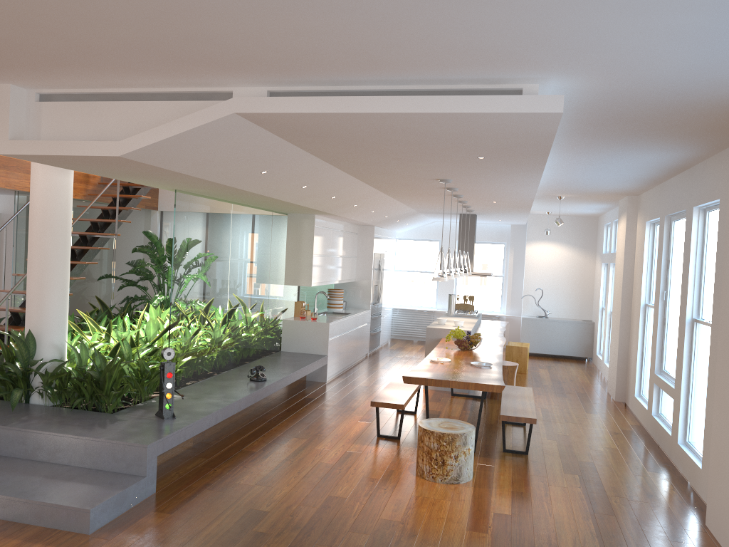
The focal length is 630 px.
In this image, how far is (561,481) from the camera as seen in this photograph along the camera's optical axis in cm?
514

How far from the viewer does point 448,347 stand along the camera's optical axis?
7495mm

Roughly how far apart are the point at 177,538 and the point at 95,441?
109cm

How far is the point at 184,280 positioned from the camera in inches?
238

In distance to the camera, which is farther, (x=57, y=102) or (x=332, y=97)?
(x=57, y=102)

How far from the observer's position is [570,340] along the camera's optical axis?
38.6 feet

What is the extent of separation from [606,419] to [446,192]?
3214mm

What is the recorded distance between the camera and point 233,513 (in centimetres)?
417

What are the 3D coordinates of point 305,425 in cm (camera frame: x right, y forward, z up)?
(-60, 639, -154)

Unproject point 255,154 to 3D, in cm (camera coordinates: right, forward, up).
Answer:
(-78, 455, 86)

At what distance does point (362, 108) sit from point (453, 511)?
2.80 metres

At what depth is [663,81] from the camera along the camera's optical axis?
3.19 meters

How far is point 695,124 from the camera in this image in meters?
4.10

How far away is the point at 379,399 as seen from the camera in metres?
6.00

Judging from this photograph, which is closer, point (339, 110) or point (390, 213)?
point (339, 110)

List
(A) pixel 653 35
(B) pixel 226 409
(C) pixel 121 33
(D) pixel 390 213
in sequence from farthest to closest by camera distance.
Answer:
(D) pixel 390 213 → (B) pixel 226 409 → (C) pixel 121 33 → (A) pixel 653 35

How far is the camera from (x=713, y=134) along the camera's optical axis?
4364 millimetres

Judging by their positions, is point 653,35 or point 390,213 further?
point 390,213

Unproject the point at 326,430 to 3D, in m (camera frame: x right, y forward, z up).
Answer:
(-0.38, 6.25, -1.55)

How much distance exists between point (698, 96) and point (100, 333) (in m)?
5.57

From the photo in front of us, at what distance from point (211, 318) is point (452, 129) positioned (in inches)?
150

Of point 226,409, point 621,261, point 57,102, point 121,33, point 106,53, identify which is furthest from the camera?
point 621,261

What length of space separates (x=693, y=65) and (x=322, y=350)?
20.8 ft
